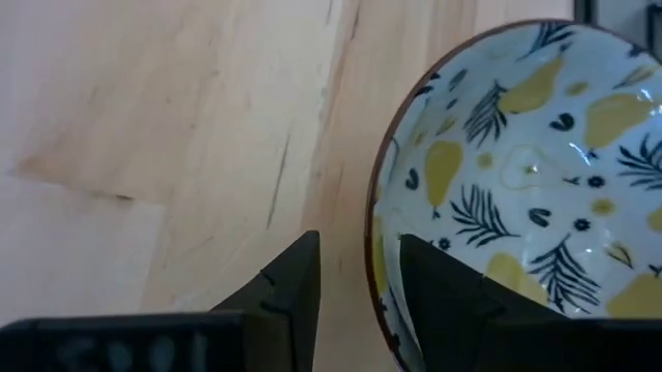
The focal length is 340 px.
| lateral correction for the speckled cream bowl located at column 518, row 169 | right |
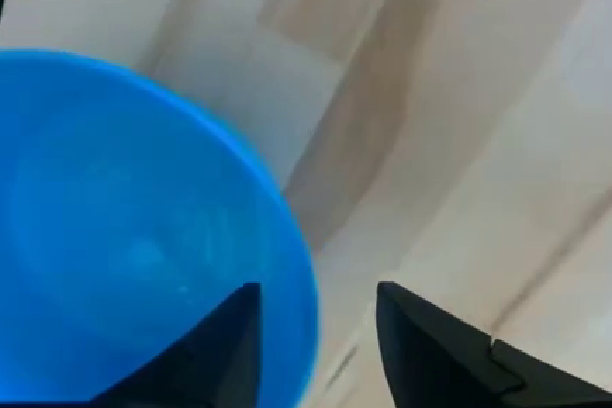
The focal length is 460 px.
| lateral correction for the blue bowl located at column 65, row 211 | left |
